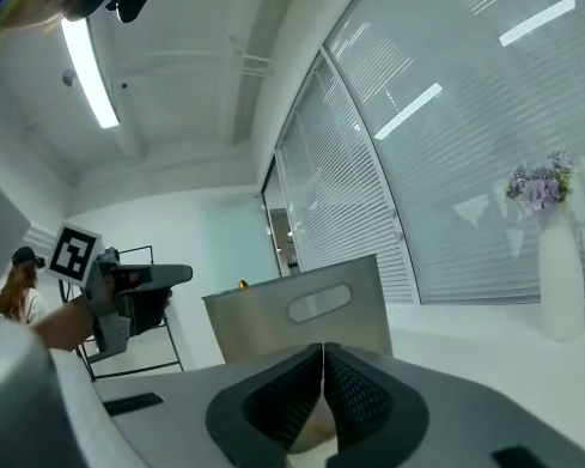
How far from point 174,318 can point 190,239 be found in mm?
1014

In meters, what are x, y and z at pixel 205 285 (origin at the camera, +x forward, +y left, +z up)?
(2.188, 1.120, -0.625)

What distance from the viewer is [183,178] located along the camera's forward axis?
2.581 meters

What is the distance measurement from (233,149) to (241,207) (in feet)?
3.789

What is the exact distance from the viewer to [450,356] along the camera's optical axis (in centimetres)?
22.3

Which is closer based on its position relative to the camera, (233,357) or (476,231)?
(233,357)

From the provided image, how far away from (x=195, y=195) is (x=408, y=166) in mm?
2707

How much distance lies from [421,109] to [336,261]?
89.2 centimetres

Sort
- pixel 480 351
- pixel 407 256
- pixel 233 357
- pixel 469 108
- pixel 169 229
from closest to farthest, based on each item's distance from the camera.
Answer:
pixel 233 357
pixel 480 351
pixel 469 108
pixel 407 256
pixel 169 229

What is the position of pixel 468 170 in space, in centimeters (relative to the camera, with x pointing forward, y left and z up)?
(37.3, -50.4, 20.6)

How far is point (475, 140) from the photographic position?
335 mm

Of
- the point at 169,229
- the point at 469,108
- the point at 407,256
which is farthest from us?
the point at 169,229

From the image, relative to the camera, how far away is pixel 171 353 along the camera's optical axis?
170.5cm

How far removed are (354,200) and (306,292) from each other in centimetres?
79.0

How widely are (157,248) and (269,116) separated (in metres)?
2.122

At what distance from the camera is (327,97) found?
99.7cm

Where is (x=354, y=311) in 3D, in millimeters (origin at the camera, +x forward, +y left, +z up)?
(200, -75, -96)

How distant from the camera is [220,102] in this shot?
2.300 meters

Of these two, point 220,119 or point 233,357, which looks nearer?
point 233,357

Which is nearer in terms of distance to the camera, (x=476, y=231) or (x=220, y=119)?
(x=476, y=231)

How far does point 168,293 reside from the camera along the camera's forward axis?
0.710 ft

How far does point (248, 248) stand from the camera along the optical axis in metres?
2.498

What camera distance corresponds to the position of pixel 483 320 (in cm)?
26.4
